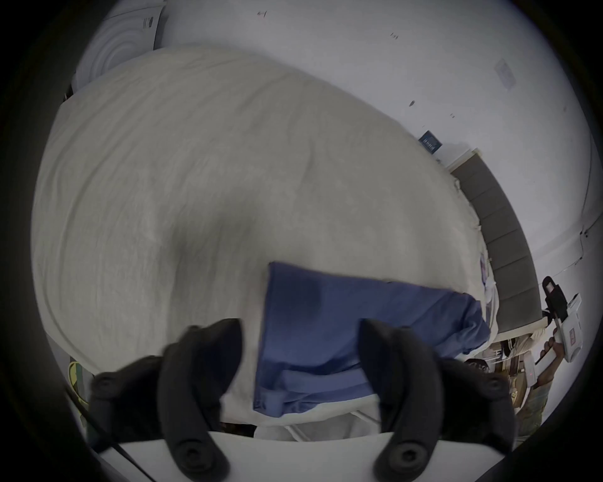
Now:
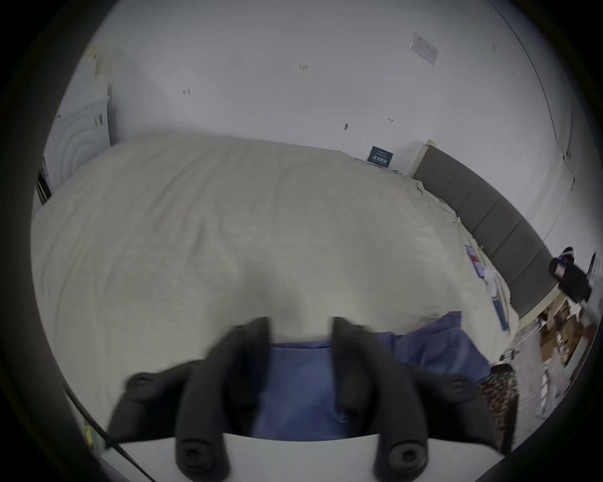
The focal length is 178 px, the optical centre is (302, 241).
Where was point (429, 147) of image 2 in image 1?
[475, 154]
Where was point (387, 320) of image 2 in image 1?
[437, 281]
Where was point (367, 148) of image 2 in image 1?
[422, 130]
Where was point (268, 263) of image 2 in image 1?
[374, 203]
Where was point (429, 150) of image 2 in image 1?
[474, 157]
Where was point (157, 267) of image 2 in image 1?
[266, 172]
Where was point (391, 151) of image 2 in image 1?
[441, 142]
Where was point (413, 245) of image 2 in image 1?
[451, 232]
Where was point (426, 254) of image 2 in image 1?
[457, 243]
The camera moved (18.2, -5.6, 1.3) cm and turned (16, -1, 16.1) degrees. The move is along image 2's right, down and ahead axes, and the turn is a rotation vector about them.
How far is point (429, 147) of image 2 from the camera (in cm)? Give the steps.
In image 1: (475, 154)
Lens distortion: too large to triangulate
Depth ≈ 89.4 cm
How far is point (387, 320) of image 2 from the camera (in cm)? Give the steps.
In image 1: (437, 281)
Lens distortion: too large to triangulate
Depth ≈ 27.2 cm
